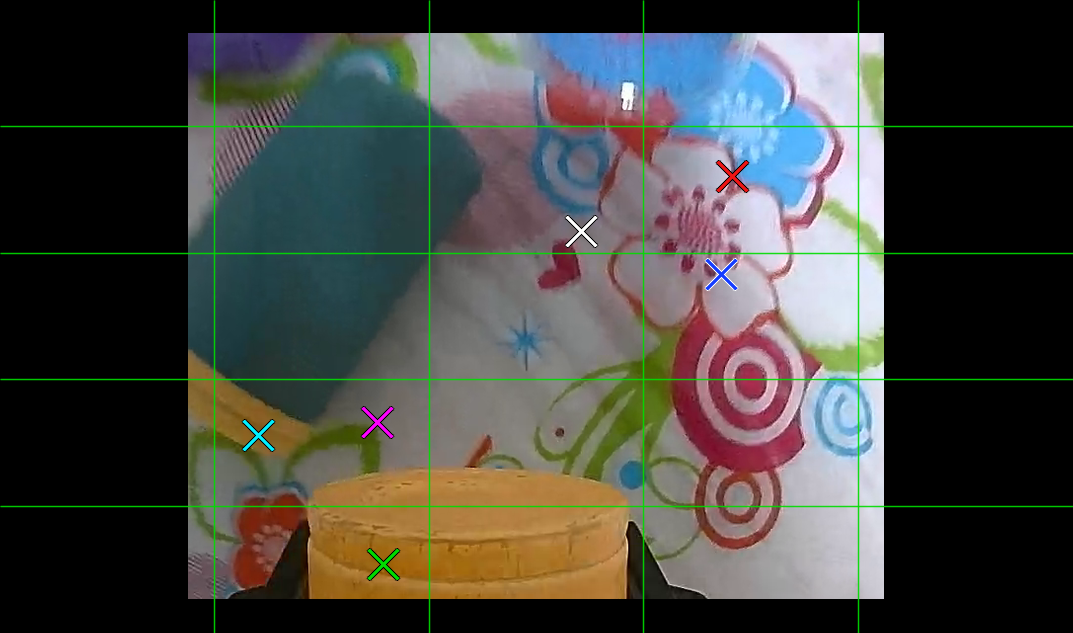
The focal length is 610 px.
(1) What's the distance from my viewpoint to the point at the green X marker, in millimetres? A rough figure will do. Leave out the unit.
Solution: 74
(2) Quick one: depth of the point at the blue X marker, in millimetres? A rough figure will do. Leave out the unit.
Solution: 202
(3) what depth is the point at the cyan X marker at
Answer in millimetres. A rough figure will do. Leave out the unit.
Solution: 151
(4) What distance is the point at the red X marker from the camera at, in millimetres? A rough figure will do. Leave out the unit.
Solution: 211
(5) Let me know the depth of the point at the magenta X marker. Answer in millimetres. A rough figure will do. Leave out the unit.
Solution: 193
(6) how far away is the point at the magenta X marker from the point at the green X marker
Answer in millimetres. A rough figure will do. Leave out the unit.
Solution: 122
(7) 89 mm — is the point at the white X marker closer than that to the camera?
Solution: no
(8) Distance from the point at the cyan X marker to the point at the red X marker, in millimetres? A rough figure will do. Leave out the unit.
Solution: 179
